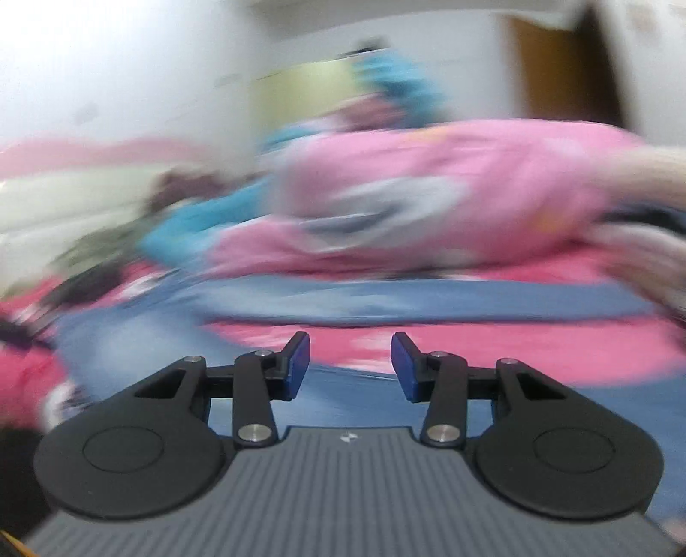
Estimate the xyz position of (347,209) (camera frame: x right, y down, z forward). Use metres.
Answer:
(-0.004, -0.113, 0.551)

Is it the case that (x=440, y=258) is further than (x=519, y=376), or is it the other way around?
(x=440, y=258)

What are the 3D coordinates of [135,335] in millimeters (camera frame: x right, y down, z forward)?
(-296, 83, 367)

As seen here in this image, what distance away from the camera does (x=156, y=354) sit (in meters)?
0.329

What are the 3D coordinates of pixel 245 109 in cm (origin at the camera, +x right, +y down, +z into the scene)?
(-78.2, -123.7, 207.7)

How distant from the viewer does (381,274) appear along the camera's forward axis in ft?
1.869

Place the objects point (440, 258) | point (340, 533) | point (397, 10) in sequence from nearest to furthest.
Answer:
point (340, 533)
point (440, 258)
point (397, 10)

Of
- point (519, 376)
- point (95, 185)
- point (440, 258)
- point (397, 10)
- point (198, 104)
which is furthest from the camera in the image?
point (397, 10)

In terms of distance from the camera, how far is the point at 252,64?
211.1cm

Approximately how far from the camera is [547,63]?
1.722 m

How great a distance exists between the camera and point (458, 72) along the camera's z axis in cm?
221.5

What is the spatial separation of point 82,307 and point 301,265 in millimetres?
556

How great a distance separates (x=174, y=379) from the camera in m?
0.081

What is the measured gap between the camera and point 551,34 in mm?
1615

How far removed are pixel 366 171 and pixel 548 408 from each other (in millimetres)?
537

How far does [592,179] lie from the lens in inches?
21.72

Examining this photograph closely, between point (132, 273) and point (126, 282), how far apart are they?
0.122 metres

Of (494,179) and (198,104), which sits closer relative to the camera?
(494,179)

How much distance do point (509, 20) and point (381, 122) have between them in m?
2.253

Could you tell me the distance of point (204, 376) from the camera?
8.5cm

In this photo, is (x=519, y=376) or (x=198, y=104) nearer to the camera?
(x=519, y=376)

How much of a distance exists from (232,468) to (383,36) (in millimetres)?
3092

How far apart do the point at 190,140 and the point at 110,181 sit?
25.46 inches
